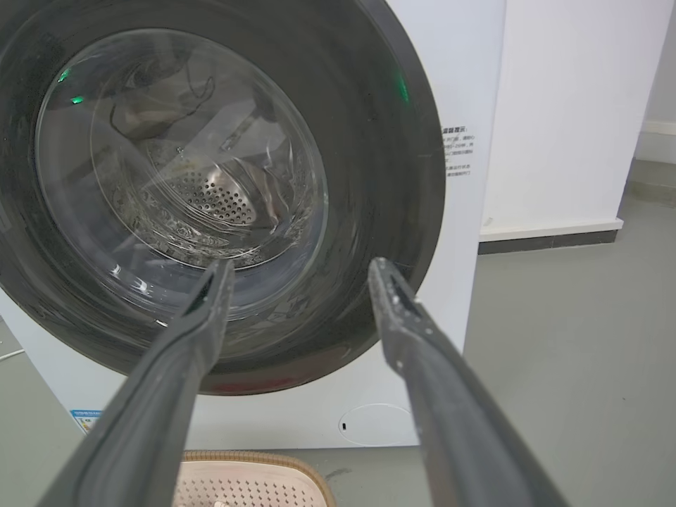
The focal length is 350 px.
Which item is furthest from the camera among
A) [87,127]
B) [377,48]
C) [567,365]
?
[567,365]

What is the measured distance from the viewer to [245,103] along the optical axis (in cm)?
32.8

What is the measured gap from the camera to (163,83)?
313mm

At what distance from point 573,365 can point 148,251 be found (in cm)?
75.5

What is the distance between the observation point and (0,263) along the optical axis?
1.083 ft

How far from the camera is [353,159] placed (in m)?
0.29

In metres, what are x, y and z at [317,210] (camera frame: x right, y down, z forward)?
(-0.021, -0.042, 0.344)

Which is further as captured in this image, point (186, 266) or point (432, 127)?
point (186, 266)

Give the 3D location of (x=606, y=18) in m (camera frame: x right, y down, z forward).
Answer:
(0.531, -0.465, 0.716)

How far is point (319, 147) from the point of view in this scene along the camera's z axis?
0.29m

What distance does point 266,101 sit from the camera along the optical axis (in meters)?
0.32

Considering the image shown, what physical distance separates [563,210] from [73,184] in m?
1.03

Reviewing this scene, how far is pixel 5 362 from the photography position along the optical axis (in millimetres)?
831

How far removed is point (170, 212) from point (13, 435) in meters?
0.69

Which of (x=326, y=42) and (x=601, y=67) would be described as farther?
(x=601, y=67)

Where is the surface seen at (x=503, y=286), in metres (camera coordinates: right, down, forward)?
(0.398, 0.079, 0.892)

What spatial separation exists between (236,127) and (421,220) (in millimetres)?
206

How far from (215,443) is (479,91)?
609 mm

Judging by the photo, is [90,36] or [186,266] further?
[186,266]

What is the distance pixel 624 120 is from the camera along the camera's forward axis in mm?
820

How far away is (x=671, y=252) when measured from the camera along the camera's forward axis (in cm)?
95.2

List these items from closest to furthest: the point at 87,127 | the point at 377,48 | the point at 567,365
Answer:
the point at 377,48
the point at 87,127
the point at 567,365

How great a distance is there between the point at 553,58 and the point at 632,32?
0.15 meters
